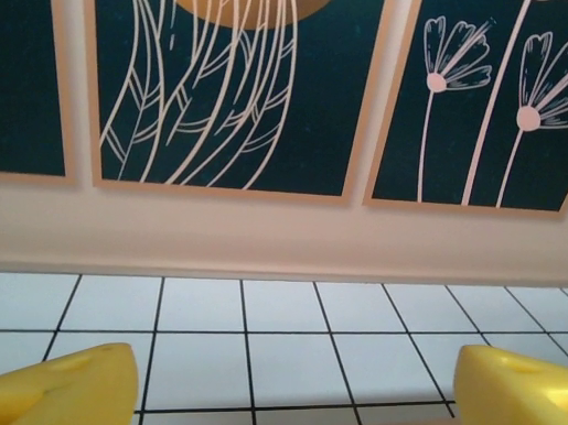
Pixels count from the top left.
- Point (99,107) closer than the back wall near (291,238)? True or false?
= True.
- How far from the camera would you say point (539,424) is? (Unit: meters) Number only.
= 0.064
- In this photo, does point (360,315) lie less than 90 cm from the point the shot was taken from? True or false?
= True.
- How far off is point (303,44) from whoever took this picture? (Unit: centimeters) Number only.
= 49.3
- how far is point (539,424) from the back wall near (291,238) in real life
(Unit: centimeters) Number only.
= 54.6
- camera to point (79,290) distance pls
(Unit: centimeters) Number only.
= 51.8
